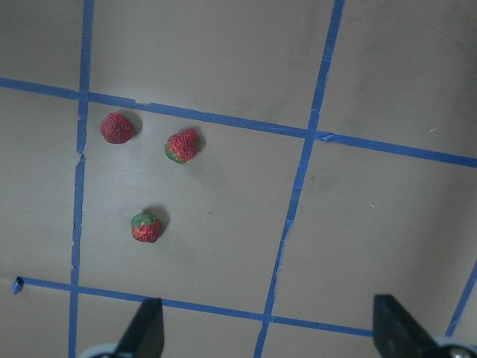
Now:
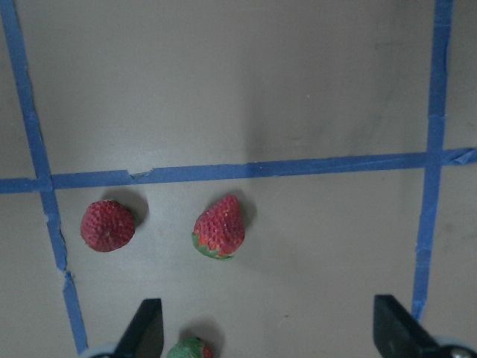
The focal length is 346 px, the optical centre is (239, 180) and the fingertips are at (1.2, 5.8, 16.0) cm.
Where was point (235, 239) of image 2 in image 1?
[189, 151]
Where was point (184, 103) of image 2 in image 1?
[177, 69]
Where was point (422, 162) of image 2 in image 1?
[304, 135]
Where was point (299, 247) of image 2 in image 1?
[226, 170]
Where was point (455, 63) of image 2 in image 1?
[330, 82]
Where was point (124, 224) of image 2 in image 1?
[128, 128]
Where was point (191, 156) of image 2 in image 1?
[175, 101]
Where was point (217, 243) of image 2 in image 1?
[178, 150]
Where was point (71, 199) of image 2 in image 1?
[97, 109]
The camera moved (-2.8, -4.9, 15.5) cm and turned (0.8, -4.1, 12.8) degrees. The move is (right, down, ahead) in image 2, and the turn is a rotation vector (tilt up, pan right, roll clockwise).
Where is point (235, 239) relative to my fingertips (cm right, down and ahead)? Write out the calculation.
In image 1: (189, 151)
Lens distortion: small
Corrected for the turn = (189, 151) rotated by (-0.8, 4.1, -12.8) degrees = (209, 165)
Disparity in y = 165 - 239 = -74 px
Pixels from centre = 165 - 180 = -15 px
Depth = (focal length * move down - pixels from centre * move ahead) / disparity = (346 * (-4.9) - (-15) * 15.5) / (-74) = (-1695.4 - (-232.5)) / (-74) = -1462.9 / (-74) = 19.8 cm
Right of the camera = (x - centre x) * depth / focal length = (235 - 239) * 19.8 / 346 = -0.2 cm
Down from the camera = (y - centre y) * depth / focal length = (239 - 180) * 19.8 / 346 = 3.4 cm
From the fingertips = (right, down, depth) - fingertips = (-0.2, 3.4, 19.8) - (1.2, 5.8, 16.0) = (-1.4, -2.4, 3.8) cm
Is that point where the fingertips would close? no
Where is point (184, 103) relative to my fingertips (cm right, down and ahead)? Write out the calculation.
In image 1: (177, 69)
Lens distortion: small, but the point shifts too little to triangulate reliably
Depth by eye ~ 20.4 cm
Right of the camera = (x - centre x) * depth / focal length = (184 - 239) * 20.4 / 346 = -3.2 cm
Down from the camera = (y - centre y) * depth / focal length = (103 - 180) * 20.4 / 346 = -4.5 cm
From the fingertips = (right, down, depth) - fingertips = (-3.2, -4.5, 20.4) - (1.2, 5.8, 16.0) = (-4.4, -10.3, 4.4) cm
Is that point where the fingertips would close? no
